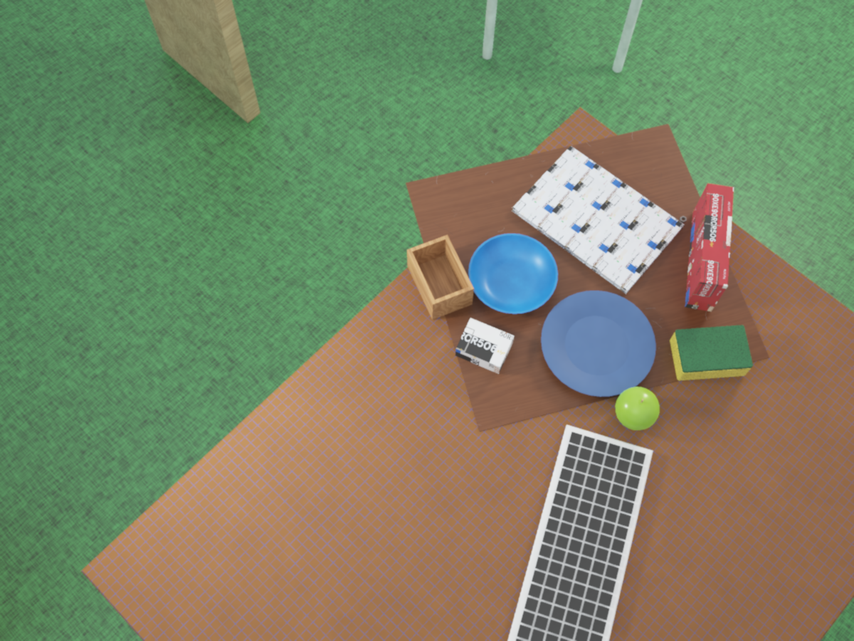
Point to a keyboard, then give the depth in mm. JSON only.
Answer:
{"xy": [582, 540], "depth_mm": 1382}

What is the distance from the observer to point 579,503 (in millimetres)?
1403

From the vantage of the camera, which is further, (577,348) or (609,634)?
(577,348)

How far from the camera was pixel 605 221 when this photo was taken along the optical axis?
1.59 m

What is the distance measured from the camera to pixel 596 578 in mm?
1358

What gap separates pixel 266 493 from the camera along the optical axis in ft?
4.66

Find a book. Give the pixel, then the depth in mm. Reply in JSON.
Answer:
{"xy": [598, 219], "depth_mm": 1591}

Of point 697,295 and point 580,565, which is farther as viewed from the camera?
point 697,295

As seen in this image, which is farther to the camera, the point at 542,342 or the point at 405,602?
the point at 542,342

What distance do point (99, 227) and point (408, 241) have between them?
0.83 metres

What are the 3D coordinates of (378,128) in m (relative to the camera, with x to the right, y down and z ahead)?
(-0.137, -0.541, 2.772)

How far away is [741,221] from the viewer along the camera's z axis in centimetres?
265.9

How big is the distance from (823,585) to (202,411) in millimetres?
1544

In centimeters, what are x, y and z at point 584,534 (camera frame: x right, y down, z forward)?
(22.2, 30.1, 138.6)

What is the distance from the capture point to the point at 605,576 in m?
1.36

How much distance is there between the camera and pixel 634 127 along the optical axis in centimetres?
277.8

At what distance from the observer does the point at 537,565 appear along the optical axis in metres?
1.36

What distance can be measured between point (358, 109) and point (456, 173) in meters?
1.24

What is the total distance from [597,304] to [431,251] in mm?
271
